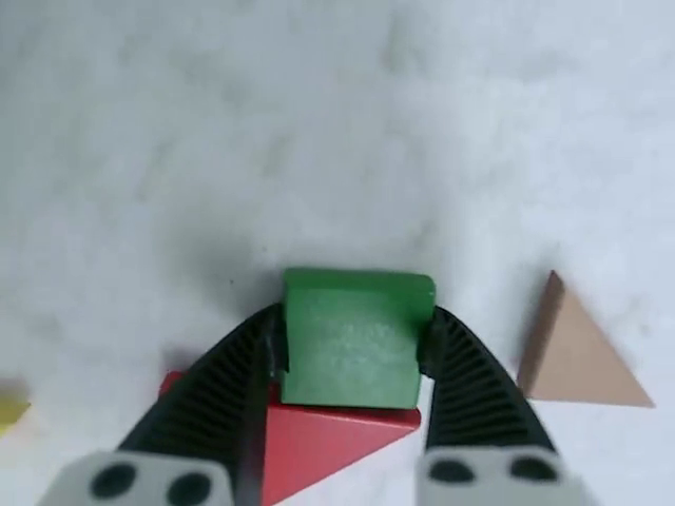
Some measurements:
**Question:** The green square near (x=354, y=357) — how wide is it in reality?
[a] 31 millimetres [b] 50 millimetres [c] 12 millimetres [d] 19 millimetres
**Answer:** [a] 31 millimetres

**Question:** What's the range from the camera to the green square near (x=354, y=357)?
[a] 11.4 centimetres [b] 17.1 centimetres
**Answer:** [a] 11.4 centimetres

